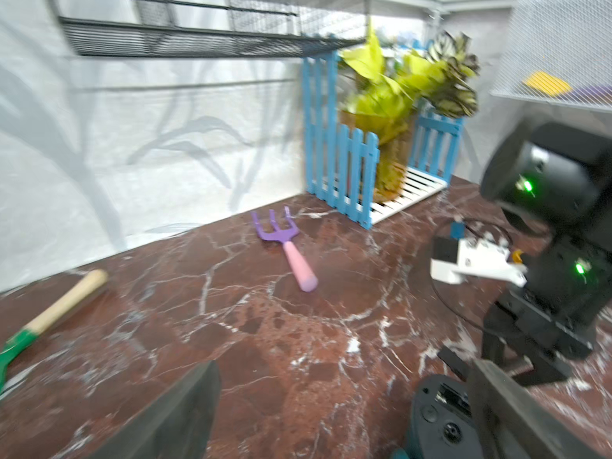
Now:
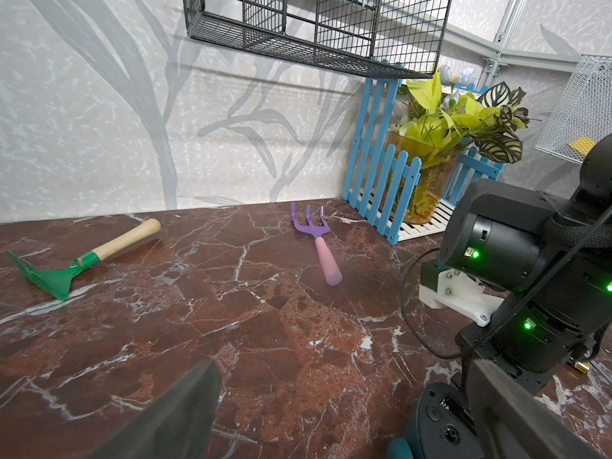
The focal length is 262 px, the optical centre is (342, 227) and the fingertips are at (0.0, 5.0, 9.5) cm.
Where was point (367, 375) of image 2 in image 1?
[359, 381]
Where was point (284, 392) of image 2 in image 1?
[270, 428]
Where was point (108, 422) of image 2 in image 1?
out of view
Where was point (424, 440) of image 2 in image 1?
[424, 449]
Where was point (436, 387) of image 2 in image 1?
[429, 382]
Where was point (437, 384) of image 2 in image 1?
[430, 378]
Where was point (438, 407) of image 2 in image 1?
[434, 404]
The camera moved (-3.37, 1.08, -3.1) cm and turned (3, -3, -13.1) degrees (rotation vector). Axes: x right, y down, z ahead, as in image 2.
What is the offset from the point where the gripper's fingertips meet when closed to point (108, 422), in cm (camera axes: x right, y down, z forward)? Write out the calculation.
In image 1: out of view, so can't triangulate
Depth ≈ 22.3 cm
Right of the camera ≈ -19.9 cm
Down from the camera ≈ 15.6 cm
Offset = (right, down, depth) − fingertips = (-19.9, 15.6, 22.3) − (0.0, 5.0, 9.5) = (-19.9, 10.6, 12.8) cm
Would the fingertips close on that exact spot? no
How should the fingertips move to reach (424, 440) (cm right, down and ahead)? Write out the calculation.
In image 1: (424, 449)
Lens distortion: small
With the camera's turn undone = (424, 449) rotated by (-3, 3, 13.1) degrees = (386, 492)
Disparity in y = 492 − 440 = 52 px
Pixels from centre = 492 − 227 = 265 px
Depth = (focal length × move down − pixels from centre × move ahead) ÷ disparity = (262 × 1.08 − 265 × (-3.1)) ÷ 52 = (282.96 − (-821.5)) ÷ 52 = 1104.46 ÷ 52 = 21.2 cm
Right of the camera ≈ 6.7 cm
Down from the camera ≈ 16.2 cm
Offset = (right, down, depth) − fingertips = (6.7, 16.2, 21.2) − (0.0, 5.0, 9.5) = (6.7, 11.2, 11.7) cm
Would the fingertips close on that exact spot? no
